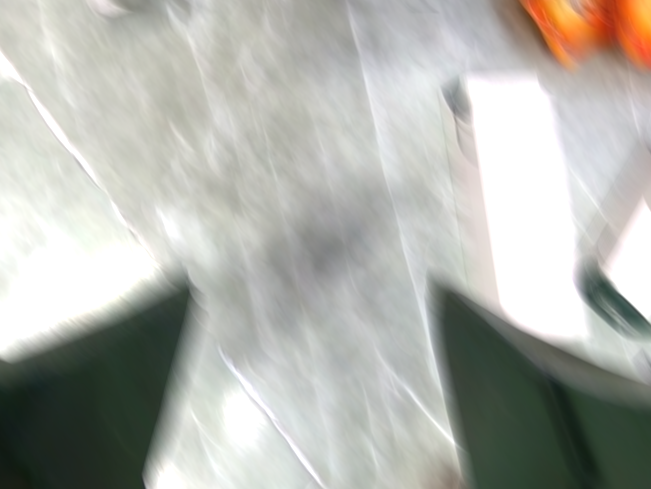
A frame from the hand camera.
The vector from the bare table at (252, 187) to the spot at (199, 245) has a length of 1.9 inches.
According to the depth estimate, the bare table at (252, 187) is 10.9 inches from the camera.
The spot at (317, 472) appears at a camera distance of 11.0 inches.
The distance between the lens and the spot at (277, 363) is 10.9 inches.
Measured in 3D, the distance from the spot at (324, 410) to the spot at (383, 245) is 4.4 inches.
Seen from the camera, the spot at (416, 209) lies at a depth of 12.0 inches.
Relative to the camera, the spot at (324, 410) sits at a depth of 11.1 inches.
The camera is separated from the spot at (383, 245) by 11.7 inches.
